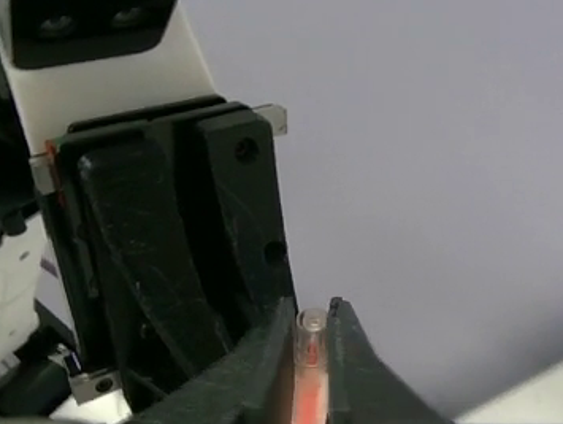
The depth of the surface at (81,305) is 0.20m.
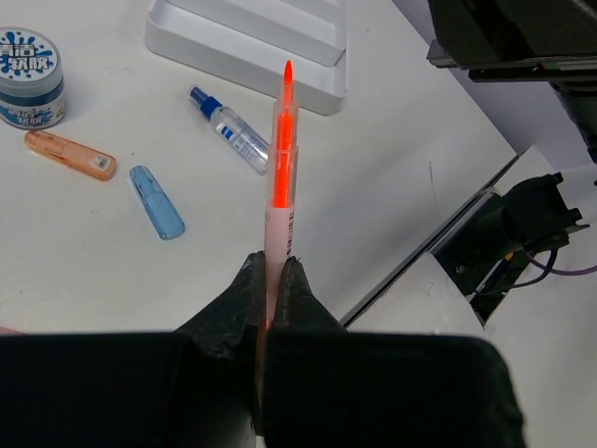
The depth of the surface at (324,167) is 0.53m.
